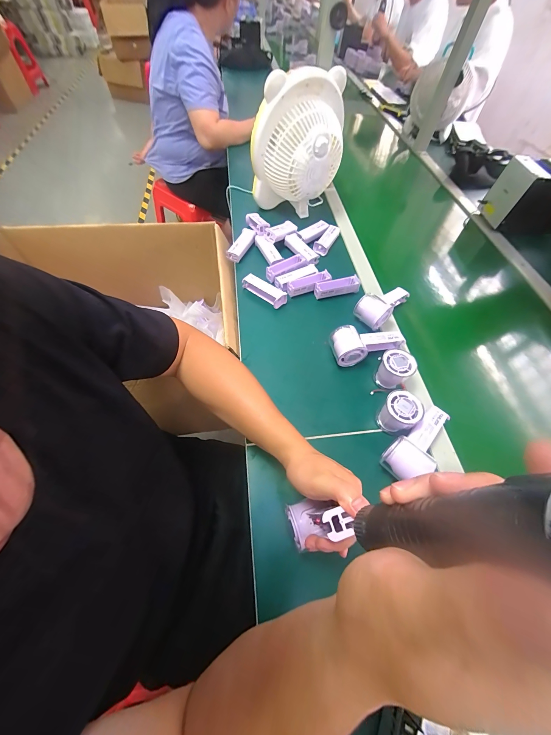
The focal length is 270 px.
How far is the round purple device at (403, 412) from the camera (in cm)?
45.2
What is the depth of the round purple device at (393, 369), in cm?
49.6
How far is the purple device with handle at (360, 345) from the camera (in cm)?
53.7
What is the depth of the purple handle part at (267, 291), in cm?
60.9
